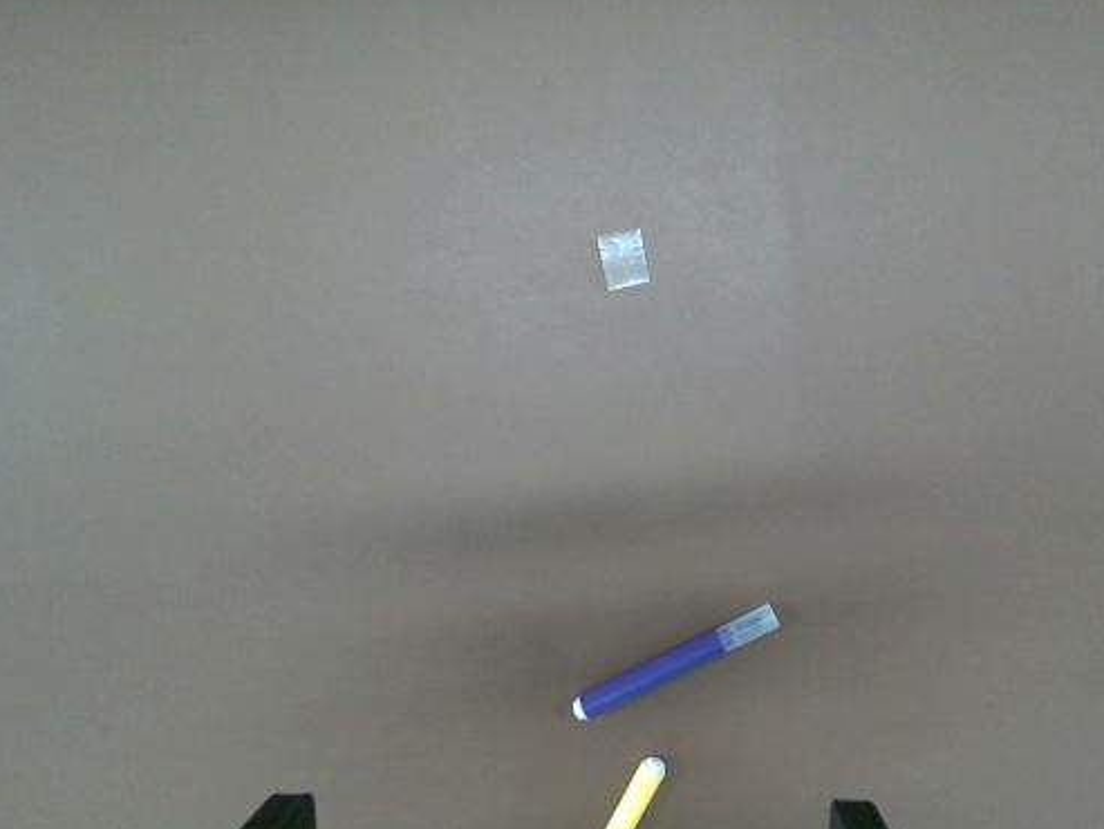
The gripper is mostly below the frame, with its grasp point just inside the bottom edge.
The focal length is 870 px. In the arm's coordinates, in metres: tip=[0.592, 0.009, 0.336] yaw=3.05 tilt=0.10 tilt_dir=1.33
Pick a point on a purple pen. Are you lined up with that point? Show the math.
Purple pen: at (753, 623)
Where the gripper would land: (620, 487)
Error right in the image: about 0.076 m
Error up in the image: about -0.083 m
Image right, in the arm's axes = (cos(yaw), sin(yaw)) = (cos(3.05), sin(3.05)) = (-0.996, 0.091)
Image up, in the arm's axes = (-sin(yaw), cos(yaw)) = (-0.091, -0.996)
Move = error right * image right + error up * image up = 0.076 * (-0.996, 0.091) + (-0.083) * (-0.091, -0.996) = (-0.068, 0.090) m
Goal = tip + move = (0.592, 0.009) + (-0.068, 0.090) = (0.524, 0.099) m
Distance to move = sqrt((-0.068)^2 + 0.090^2) = 0.113 m
Lined up (within 0.02 m)? 0.113 >= 0.02, so no
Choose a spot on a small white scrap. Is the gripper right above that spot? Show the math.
Small white scrap: at (625, 256)
Where the gripper would land: (620, 487)
Error right in the image: about 0.006 m
Error up in the image: about 0.130 m
Image right, in the arm's axes = (cos(yaw), sin(yaw)) = (cos(3.05), sin(3.05)) = (-0.996, 0.091)
Image up, in the arm's axes = (-sin(yaw), cos(yaw)) = (-0.091, -0.996)
Move = error right * image right + error up * image up = 0.006 * (-0.996, 0.091) + 0.130 * (-0.091, -0.996) = (-0.018, -0.129) m
Goal = tip + move = (0.592, 0.009) + (-0.018, -0.129) = (0.574, -0.120) m
Distance to move = sqrt((-0.018)^2 + (-0.129)^2) = 0.130 m
Lined up (within 0.02 m)? 0.130 >= 0.02, so no
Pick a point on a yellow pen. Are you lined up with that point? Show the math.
Yellow pen: at (650, 771)
Where the gripper would land: (620, 487)
Error right in the image: about 0.014 m
Error up in the image: about -0.171 m
Image right, in the arm's axes = (cos(yaw), sin(yaw)) = (cos(3.05), sin(3.05)) = (-0.996, 0.091)
Image up, in the arm's axes = (-sin(yaw), cos(yaw)) = (-0.091, -0.996)
Move = error right * image right + error up * image up = 0.014 * (-0.996, 0.091) + (-0.171) * (-0.091, -0.996) = (0.002, 0.172) m
Goal = tip + move = (0.592, 0.009) + (0.002, 0.172) = (0.594, 0.181) m
Distance to move = sqrt(0.002^2 + 0.172^2) = 0.172 m
Lined up (within 0.02 m)? 0.172 >= 0.02, so no
